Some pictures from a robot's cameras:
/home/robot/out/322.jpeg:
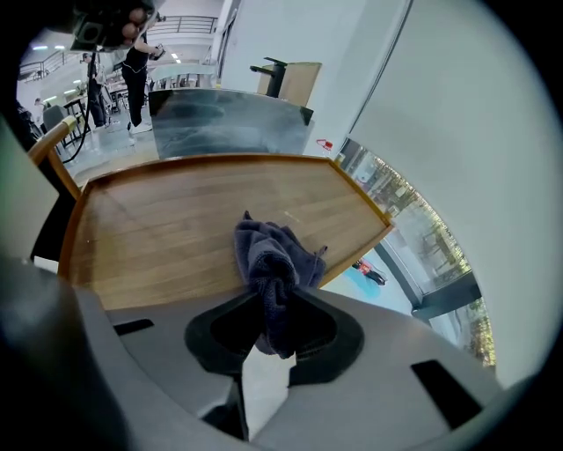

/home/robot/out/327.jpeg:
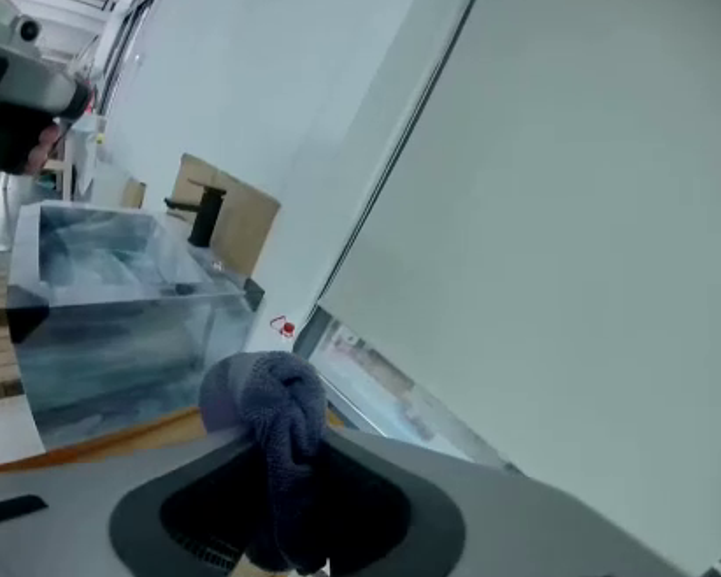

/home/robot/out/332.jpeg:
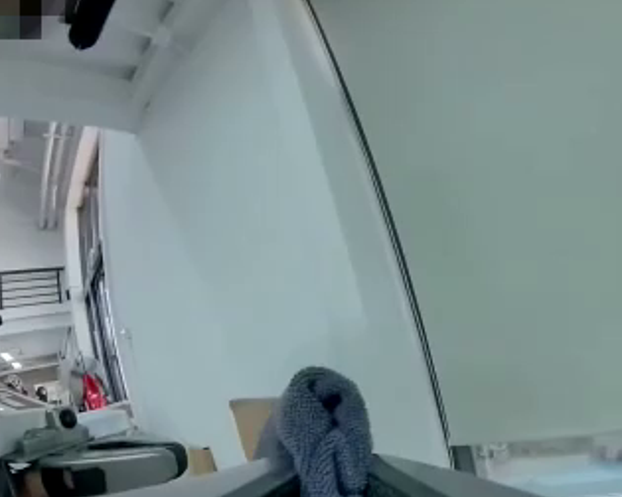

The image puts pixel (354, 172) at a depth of 85.7 centimeters.
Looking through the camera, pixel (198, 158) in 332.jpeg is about 121.8 centimeters away.
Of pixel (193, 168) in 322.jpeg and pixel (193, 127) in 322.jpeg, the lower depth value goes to pixel (193, 168) in 322.jpeg.
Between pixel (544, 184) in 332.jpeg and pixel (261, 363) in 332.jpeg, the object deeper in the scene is pixel (261, 363) in 332.jpeg.
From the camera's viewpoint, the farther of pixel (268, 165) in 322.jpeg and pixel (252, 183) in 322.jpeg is pixel (268, 165) in 322.jpeg.
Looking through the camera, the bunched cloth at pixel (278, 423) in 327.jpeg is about 8.7 centimeters away.
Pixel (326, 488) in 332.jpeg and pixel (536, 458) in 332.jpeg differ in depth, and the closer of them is pixel (326, 488) in 332.jpeg.
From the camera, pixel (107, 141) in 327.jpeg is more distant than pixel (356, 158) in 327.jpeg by 68.5 centimeters.
